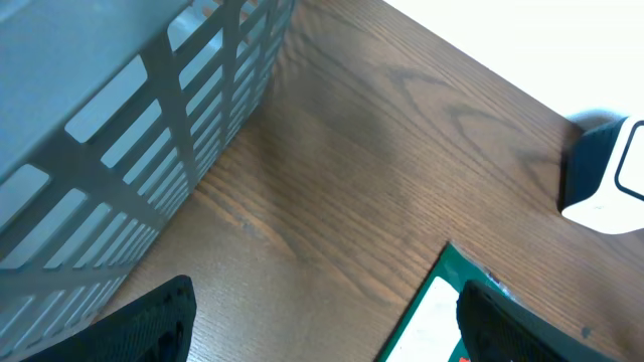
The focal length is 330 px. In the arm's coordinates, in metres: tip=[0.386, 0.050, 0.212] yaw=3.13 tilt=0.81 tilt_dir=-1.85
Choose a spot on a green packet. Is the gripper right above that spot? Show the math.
Green packet: at (426, 340)
Where the gripper would land: (257, 290)
Gap right in the image ≈ 0.168 m
Gap up in the image ≈ -0.046 m
Image right, in the arm's axes = (cos(yaw), sin(yaw)) = (cos(3.13), sin(3.13)) = (-1.000, 0.012)
Image up, in the arm's axes = (-sin(yaw), cos(yaw)) = (-0.012, -1.000)
Move = gap right × image right + gap up × image up = 0.168 × (-1.000, 0.012) + (-0.046) × (-0.012, -1.000) = (-0.167, 0.048) m
Target = tip + move = (0.386, 0.050) + (-0.167, 0.048) = (0.219, 0.098) m
Distance to move = √((-0.167)² + 0.048²) = 0.174 m
Lined up (within 0.02 m)? 0.174 ≥ 0.02, so no
